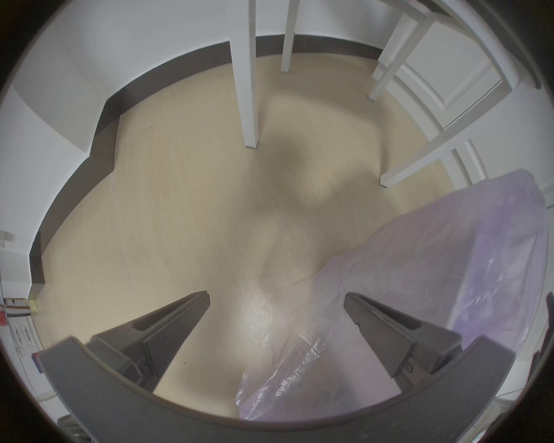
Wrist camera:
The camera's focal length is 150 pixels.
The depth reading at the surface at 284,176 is 11.8 in.
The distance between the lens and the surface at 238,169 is 11.7 in.
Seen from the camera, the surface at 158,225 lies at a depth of 10.5 in.
